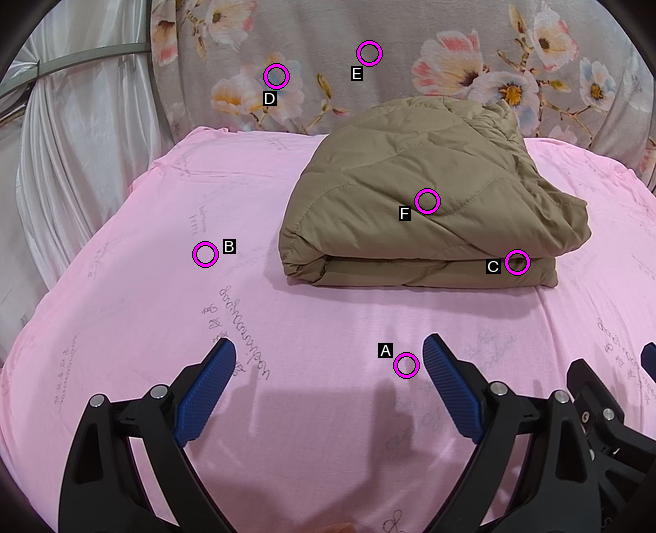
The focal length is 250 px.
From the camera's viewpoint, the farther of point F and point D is point D.
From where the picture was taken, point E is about 40.9 centimeters away.
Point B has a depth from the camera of 26.7 centimeters.
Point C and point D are 63.5 centimeters apart.
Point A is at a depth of 14.2 centimeters.
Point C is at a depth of 15.6 centimeters.
